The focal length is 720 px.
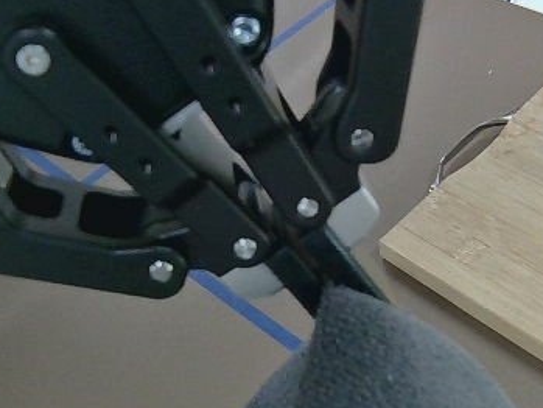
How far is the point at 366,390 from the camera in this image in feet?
0.43

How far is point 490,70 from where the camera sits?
0.61 m

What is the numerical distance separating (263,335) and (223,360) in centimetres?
3.1

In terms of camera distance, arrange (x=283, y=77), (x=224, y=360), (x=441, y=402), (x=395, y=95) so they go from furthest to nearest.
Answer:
(x=283, y=77), (x=224, y=360), (x=395, y=95), (x=441, y=402)

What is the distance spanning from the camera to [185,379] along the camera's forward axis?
45.7 centimetres

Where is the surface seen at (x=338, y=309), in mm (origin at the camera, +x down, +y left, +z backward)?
(22, -14, -152)

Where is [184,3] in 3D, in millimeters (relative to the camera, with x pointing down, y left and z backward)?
(-35, 15, -129)

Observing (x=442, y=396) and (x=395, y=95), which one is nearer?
(x=442, y=396)

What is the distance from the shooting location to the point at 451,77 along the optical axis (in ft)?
2.02

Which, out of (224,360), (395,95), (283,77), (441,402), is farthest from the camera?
(283,77)

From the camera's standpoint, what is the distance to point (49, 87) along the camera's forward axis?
13.5 cm

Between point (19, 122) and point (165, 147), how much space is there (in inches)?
1.08

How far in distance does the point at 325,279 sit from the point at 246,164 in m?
0.04

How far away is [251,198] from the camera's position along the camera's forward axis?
6.41 inches

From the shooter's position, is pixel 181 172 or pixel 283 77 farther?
pixel 283 77

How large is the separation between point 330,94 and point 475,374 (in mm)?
67

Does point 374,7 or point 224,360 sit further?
point 224,360

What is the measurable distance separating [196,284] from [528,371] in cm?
22.9

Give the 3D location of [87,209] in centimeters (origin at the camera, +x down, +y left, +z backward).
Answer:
(0.1, 4.3, -17.4)

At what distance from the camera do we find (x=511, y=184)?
1.644 feet

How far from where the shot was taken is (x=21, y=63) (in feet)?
0.43

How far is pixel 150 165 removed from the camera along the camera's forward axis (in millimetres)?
149

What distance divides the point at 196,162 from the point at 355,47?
0.132 ft
